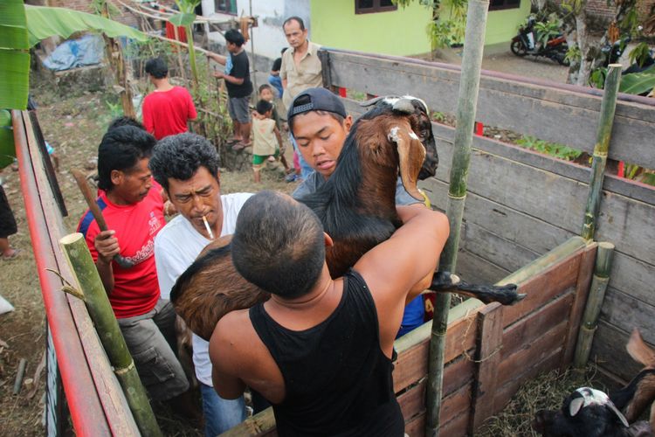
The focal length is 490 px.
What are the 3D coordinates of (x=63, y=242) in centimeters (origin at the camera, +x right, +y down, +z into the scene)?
(-75, 7, 140)

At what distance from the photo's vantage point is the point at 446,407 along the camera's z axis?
2842 mm

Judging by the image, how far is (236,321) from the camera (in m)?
1.41

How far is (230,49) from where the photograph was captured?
8.23 meters

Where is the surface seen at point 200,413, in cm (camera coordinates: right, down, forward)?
(-87, 134, 338)

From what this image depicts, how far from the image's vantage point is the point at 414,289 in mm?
1673

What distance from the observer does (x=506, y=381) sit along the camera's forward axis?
10.3 ft

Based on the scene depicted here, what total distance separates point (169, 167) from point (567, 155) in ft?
12.3

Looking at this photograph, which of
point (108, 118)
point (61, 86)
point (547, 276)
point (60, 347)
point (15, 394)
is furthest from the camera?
point (61, 86)

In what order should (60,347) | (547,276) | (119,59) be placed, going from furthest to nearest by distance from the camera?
(119,59) > (547,276) > (60,347)

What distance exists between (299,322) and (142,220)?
73.1 inches

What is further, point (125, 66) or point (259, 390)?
point (125, 66)

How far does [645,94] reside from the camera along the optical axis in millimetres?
4590

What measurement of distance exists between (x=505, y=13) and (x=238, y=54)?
1087 centimetres

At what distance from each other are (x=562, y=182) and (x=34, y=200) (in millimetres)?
3159

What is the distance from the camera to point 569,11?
19.1ft

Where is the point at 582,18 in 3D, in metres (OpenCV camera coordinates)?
(2.98, -2.33, 5.75)

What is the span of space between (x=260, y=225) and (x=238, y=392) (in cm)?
70

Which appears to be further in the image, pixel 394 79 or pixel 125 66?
pixel 125 66

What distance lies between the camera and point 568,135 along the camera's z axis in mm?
3246

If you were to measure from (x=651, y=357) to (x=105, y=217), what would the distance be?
3.19 meters

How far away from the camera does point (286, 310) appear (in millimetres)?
1359

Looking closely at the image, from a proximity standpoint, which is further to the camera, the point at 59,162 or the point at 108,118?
the point at 108,118
